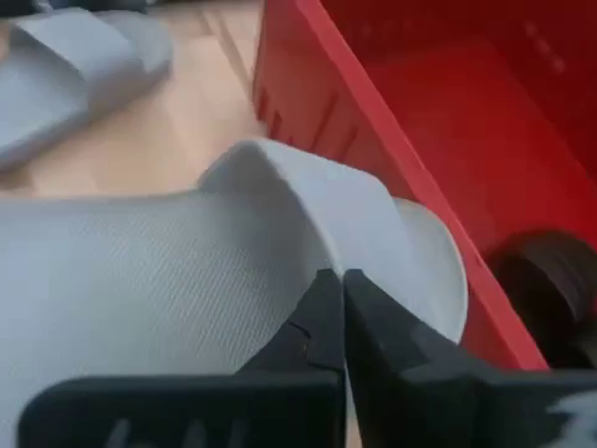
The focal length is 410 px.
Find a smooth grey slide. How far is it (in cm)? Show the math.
Position in the image: (85, 61)
Opposite edges: (8, 44), (61, 137)
Size in the image = √((61 - 8)² + (137 - 44)²) = 107 px
True size ≈ 10.2 cm
Distance from the camera = focal length · true size / size in the image = 410 · 10.2 / 107 = 39.1 cm
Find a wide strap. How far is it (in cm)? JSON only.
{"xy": [65, 31], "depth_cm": 37.2}
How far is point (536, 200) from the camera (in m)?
0.525
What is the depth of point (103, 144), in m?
0.404
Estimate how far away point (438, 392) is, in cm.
4.7
